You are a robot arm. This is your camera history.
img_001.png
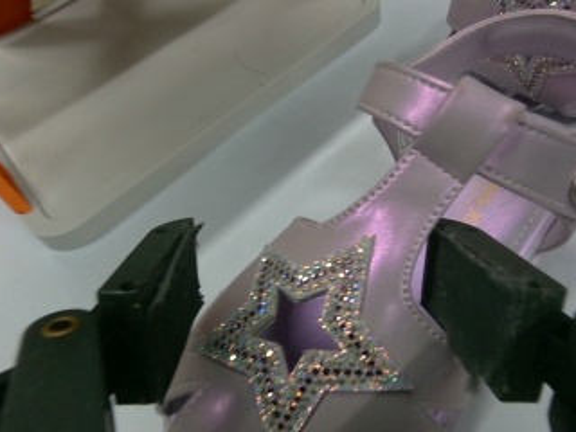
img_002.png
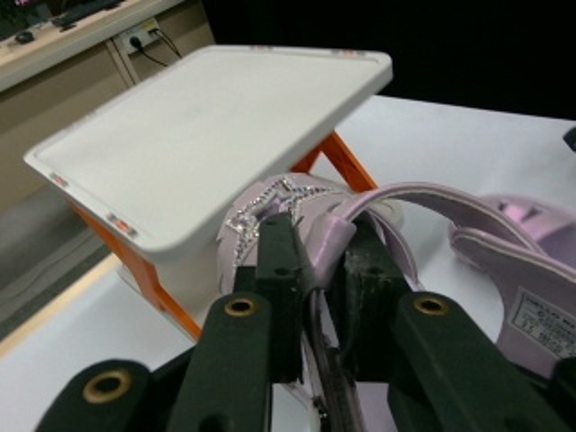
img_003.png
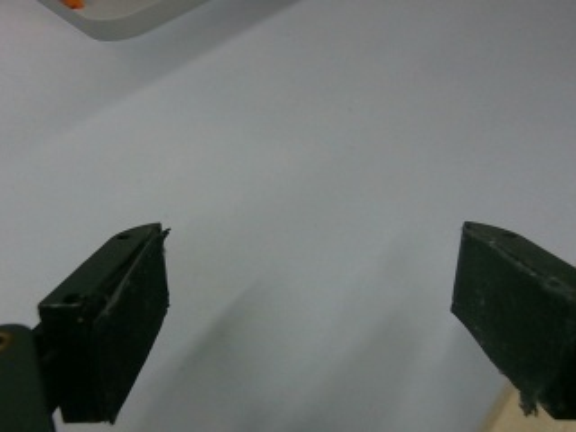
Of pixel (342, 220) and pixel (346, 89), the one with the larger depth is pixel (346, 89).
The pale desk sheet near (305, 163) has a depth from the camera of 0.161 meters.
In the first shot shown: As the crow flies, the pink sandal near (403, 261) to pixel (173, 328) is 0.050 meters.
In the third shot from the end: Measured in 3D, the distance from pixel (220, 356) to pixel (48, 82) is 0.266 meters.
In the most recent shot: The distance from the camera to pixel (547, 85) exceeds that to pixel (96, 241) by 0.048 meters.
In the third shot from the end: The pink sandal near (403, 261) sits 0.086 meters from the camera.
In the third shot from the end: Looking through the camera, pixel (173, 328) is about 0.076 meters away.
